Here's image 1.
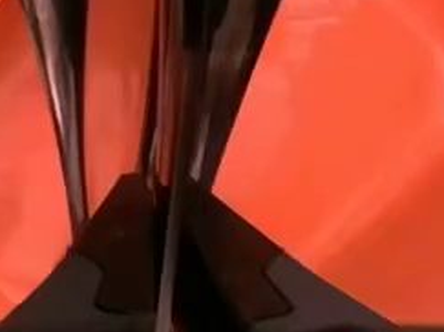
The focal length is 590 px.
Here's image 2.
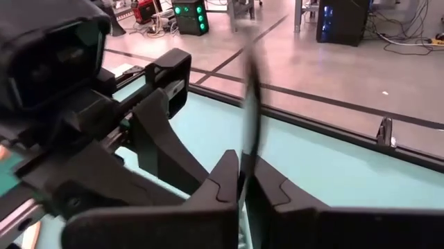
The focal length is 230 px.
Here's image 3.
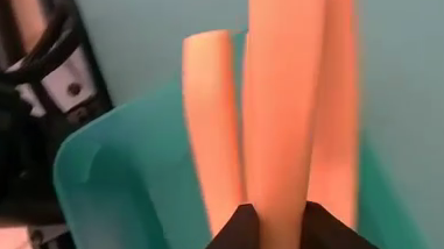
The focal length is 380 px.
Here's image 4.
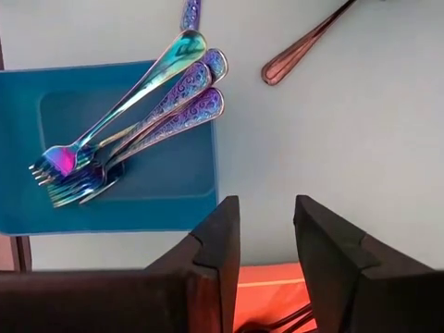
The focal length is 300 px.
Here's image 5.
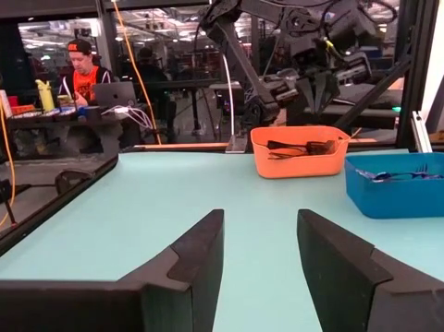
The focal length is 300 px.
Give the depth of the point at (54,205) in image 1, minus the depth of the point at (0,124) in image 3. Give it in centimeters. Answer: 4 cm.
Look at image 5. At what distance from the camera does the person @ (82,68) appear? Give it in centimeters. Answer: Roughly 234 cm.
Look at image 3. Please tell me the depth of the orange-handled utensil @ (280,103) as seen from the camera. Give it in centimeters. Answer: Roughly 10 cm.
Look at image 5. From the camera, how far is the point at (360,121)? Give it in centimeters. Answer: Roughly 97 cm.
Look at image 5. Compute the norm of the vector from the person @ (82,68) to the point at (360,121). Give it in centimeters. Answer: Roughly 214 cm.
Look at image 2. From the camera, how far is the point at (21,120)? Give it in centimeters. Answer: Roughly 12 cm.
